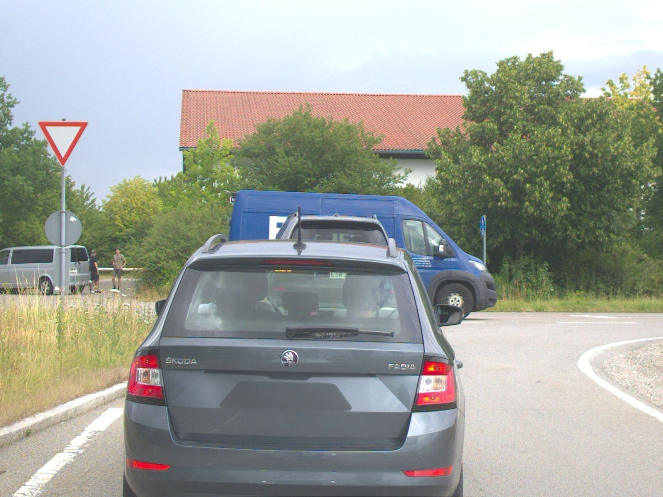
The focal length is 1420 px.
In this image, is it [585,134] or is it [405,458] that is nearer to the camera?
[405,458]

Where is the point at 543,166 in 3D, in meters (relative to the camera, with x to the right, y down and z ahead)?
(6.72, -2.59, 44.93)

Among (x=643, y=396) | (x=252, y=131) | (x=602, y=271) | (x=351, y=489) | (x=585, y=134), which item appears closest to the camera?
(x=351, y=489)

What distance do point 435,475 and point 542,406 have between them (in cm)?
708

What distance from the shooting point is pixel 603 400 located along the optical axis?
13747mm

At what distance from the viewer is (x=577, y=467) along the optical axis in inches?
371

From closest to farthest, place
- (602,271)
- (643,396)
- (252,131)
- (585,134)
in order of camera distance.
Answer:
(643,396) → (585,134) → (602,271) → (252,131)

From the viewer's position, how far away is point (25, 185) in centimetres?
5931

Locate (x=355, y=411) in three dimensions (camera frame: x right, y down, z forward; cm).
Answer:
(11, 72, 630)

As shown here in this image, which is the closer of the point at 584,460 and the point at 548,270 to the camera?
the point at 584,460

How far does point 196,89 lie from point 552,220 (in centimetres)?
3259

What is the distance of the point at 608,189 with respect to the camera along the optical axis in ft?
153

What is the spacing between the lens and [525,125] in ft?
153

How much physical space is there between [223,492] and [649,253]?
148 feet

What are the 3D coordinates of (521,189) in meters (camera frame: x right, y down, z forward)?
(6.04, -1.85, 45.08)

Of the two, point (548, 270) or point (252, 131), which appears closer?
point (548, 270)

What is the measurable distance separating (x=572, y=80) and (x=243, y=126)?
21.8 m

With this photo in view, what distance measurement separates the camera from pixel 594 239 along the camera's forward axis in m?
46.2

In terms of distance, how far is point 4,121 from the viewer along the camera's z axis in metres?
60.8

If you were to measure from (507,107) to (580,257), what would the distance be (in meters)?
5.73

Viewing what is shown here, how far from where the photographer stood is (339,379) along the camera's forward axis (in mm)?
6075

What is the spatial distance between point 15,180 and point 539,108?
2337cm

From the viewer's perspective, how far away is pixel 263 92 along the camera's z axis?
74.9 meters
